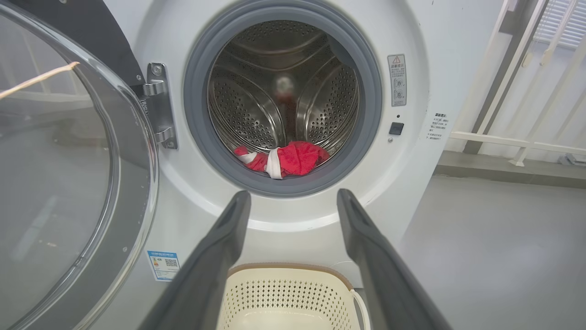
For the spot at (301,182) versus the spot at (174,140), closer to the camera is the spot at (174,140).
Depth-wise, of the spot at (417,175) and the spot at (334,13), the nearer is the spot at (334,13).
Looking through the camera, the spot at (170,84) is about thirty-five centimetres away.
